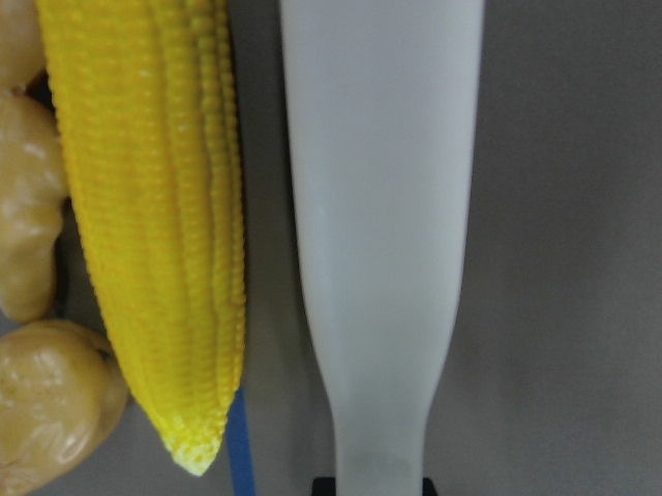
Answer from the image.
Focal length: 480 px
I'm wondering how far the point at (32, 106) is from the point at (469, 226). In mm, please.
roughly 139 millimetres
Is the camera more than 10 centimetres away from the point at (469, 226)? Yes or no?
yes
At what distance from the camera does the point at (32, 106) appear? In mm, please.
I'd say 143 millimetres.
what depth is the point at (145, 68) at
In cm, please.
It's 11.6 centimetres away.
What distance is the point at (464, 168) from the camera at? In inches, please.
4.7 inches from the camera.
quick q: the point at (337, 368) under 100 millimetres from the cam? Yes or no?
no
